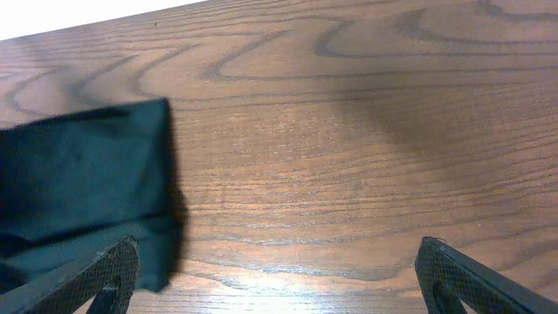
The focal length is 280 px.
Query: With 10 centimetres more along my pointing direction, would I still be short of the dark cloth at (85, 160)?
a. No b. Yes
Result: b
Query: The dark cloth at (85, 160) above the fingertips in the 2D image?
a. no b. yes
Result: b
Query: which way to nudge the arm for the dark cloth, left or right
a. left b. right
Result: a
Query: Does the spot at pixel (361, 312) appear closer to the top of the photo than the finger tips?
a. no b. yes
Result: a
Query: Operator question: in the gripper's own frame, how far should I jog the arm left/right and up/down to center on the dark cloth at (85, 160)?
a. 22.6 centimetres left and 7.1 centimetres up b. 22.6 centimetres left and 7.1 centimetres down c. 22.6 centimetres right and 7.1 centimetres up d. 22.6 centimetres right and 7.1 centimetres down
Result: b
